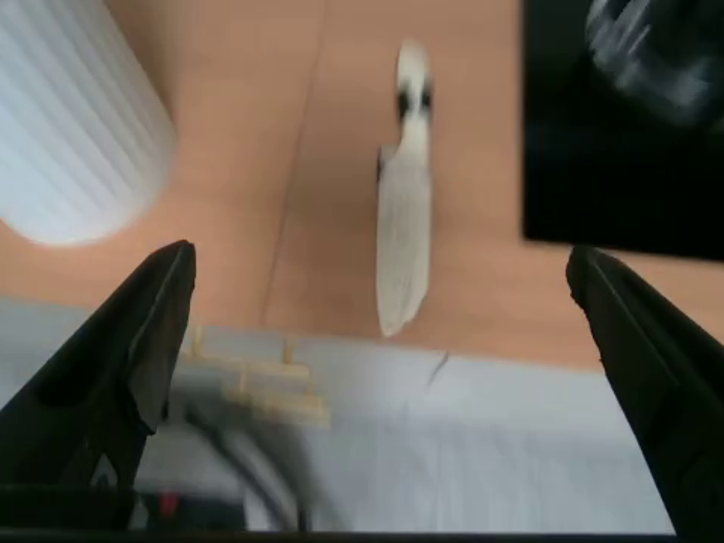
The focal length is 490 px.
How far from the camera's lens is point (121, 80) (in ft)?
1.064

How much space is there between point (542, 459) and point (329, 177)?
0.907m

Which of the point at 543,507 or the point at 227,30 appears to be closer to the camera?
the point at 227,30

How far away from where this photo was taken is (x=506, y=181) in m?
0.416

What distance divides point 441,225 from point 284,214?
128 millimetres

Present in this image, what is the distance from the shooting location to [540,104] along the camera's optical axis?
0.440m

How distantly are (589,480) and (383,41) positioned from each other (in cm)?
100.2

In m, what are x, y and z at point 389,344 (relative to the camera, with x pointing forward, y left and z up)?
(0.372, -0.021, -0.055)

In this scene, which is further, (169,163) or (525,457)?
(525,457)

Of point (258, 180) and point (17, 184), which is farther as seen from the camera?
point (258, 180)

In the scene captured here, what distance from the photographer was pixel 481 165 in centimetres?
42.1

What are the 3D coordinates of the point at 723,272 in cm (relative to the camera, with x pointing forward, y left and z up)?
(39.6, -28.8, -0.1)

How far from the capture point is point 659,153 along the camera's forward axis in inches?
16.84

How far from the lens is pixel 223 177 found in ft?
1.358

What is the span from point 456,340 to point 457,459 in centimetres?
78.5

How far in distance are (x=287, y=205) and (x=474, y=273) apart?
6.33 inches

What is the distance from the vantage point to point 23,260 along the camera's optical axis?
1.274 ft

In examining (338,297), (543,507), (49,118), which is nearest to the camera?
(49,118)

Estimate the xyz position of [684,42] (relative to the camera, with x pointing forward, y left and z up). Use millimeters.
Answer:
(458, -297, 211)

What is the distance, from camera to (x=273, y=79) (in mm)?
447

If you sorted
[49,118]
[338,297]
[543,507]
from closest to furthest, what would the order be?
[49,118] → [338,297] → [543,507]

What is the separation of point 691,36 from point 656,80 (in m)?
0.058

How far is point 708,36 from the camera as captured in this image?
0.456 meters
